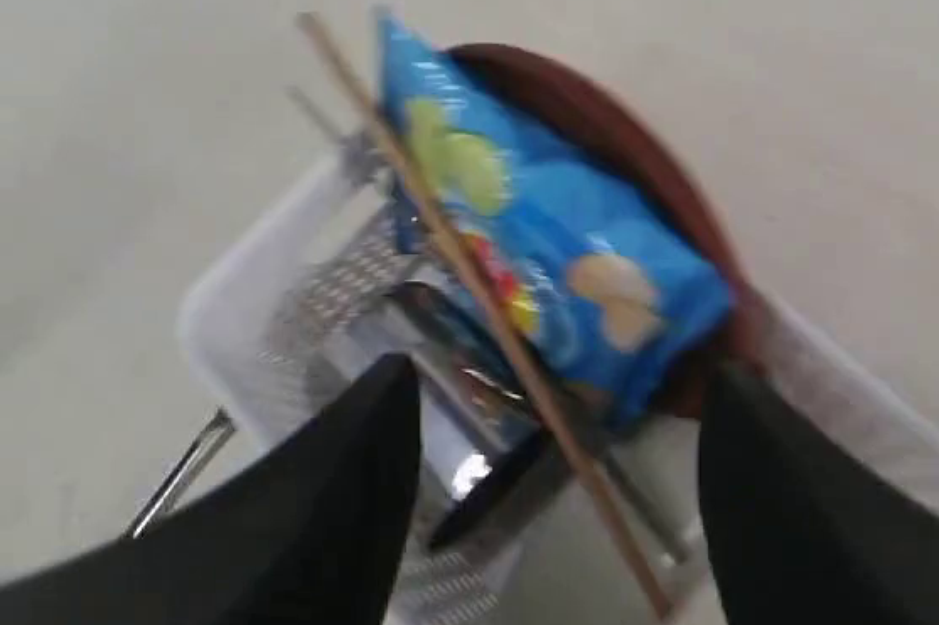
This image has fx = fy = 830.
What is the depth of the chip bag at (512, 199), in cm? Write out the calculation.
Physical size ≈ 12.7 cm
Edges: (383, 70), (672, 358)
Apparent size = √((672 − 383)² + (358 − 70)²) = 408 px
Depth = focal length × physical size / apparent size = 830 × 12.7 / 408 = 25.8 cm
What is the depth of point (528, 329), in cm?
27.5
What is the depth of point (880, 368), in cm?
31.7
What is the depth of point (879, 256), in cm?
33.1
